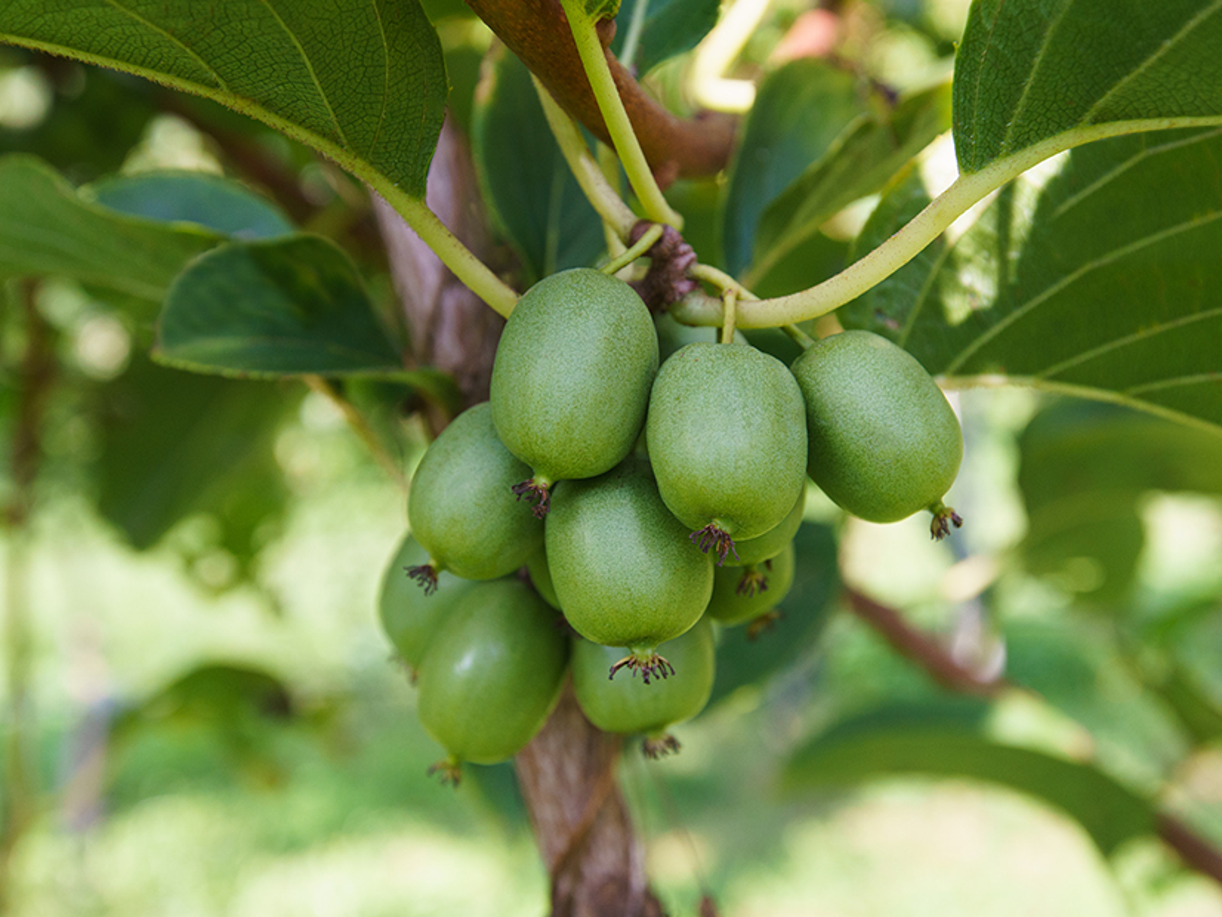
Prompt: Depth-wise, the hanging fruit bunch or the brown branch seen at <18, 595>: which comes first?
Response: It looks like the hanging fruit bunch is nearer.

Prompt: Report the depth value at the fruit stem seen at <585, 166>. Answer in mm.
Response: Roughly 144 mm.

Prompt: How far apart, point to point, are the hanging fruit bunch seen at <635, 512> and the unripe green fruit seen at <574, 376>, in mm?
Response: approx 17 mm

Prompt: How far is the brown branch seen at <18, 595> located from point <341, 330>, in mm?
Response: Approximately 242 mm.

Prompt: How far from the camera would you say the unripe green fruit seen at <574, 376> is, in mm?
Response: The unripe green fruit seen at <574, 376> sits about 126 mm away.

